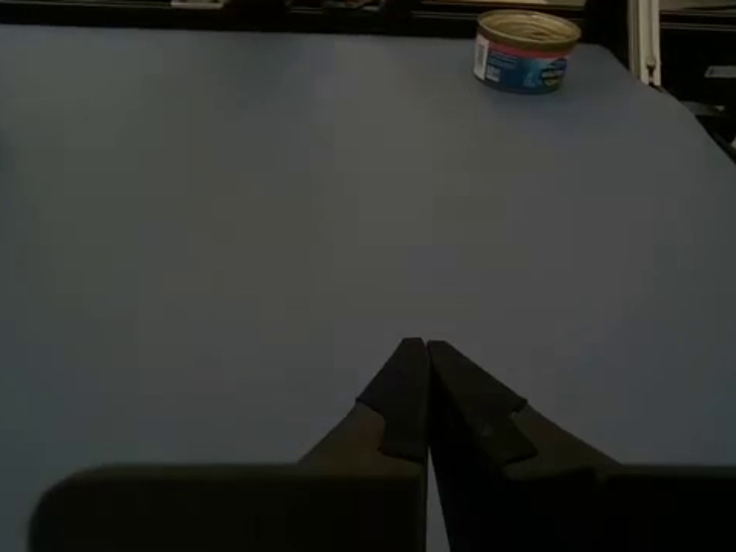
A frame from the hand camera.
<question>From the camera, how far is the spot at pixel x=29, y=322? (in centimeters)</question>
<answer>Depth: 21.6 centimeters.</answer>
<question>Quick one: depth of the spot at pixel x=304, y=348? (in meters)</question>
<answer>It's about 0.209 meters away.</answer>
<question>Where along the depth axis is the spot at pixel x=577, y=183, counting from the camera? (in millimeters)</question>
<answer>310 millimeters, roughly.</answer>
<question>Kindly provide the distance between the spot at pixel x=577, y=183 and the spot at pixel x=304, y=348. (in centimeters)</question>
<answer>Somewhere around 20.9 centimeters.</answer>
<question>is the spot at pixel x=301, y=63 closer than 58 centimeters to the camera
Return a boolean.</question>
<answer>True</answer>
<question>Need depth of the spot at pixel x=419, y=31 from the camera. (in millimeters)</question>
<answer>Roughly 502 millimeters from the viewpoint.</answer>
